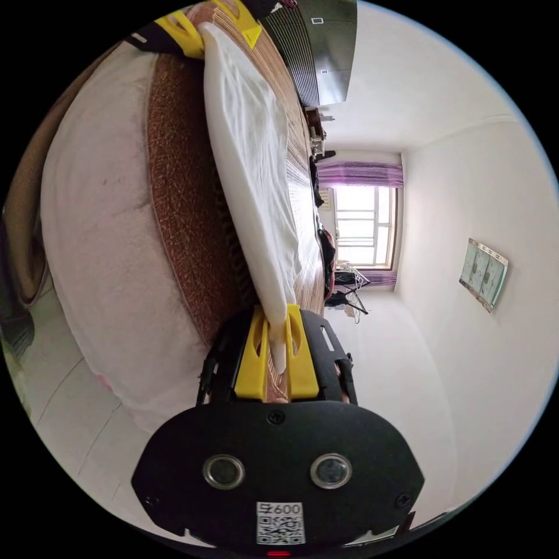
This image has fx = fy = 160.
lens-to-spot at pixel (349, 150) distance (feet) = 10.7
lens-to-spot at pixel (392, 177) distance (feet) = 10.6
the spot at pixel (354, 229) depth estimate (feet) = 14.5
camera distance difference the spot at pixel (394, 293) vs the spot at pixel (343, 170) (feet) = 2.6
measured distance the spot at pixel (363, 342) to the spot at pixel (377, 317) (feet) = 3.1
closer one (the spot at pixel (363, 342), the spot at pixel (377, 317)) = spot at pixel (363, 342)
